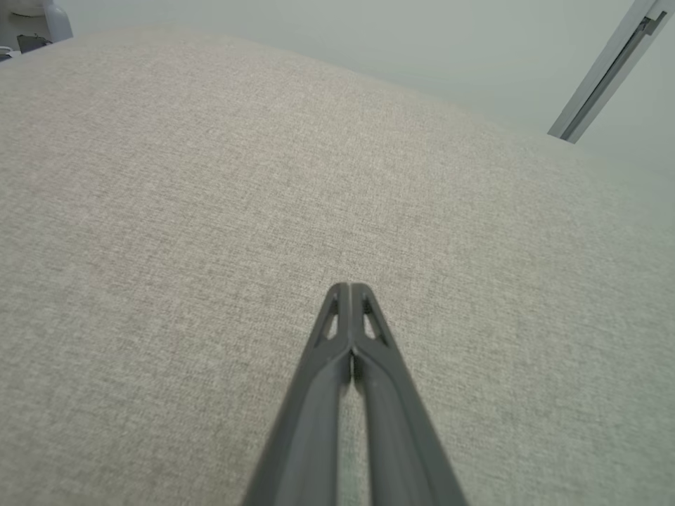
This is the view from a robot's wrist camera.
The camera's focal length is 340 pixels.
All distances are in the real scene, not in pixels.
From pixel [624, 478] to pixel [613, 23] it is 679 mm.
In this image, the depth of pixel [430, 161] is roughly 245 mm.
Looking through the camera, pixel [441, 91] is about 624 mm away.
